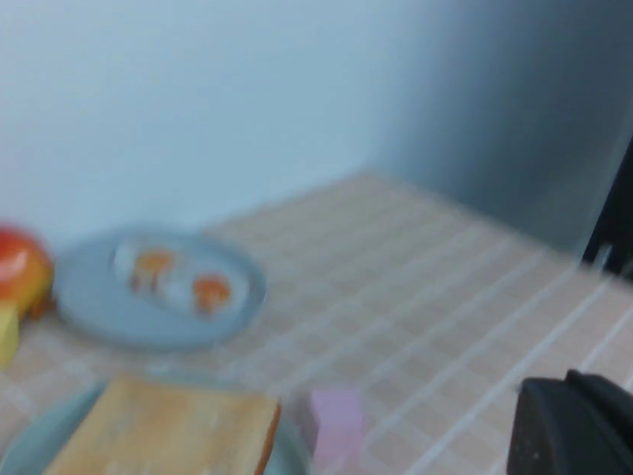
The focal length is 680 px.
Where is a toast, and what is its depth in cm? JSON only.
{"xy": [160, 461], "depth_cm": 41.3}
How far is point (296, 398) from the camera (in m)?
0.566
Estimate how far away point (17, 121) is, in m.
0.574
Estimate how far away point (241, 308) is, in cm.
64.4
